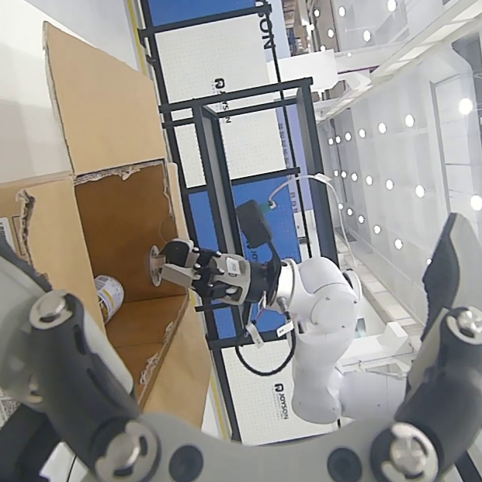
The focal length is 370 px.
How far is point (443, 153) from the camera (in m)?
5.624
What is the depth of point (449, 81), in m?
5.295
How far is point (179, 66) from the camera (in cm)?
330.1
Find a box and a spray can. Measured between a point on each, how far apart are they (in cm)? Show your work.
Box: at (97, 217), depth ≈ 59.6 cm
Spray can: at (107, 289), depth ≈ 52.2 cm
Offset in the image plane ≈ 10.9 cm
Depth offset = 59.6 − 52.2 = 7.4 cm
Distance = √(offset in the image plane² + depth offset²) = √(10.9² + 7.4²) = 13.2 cm
